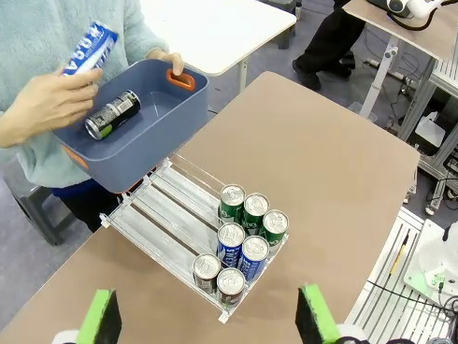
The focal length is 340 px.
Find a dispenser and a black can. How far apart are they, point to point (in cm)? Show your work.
Dispenser: pixel (165, 208), depth ≈ 82.1 cm
Black can: pixel (112, 116), depth ≈ 64.3 cm
Difference in the image plane ≈ 21.2 cm
Depth difference = 82.1 − 64.3 = 17.8 cm
Straight-line distance = √(difference in the image plane² + depth difference²) = √(21.2² + 17.8²) = 27.7 cm
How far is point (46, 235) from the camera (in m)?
1.630
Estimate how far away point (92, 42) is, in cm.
49.8
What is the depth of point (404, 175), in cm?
88.2
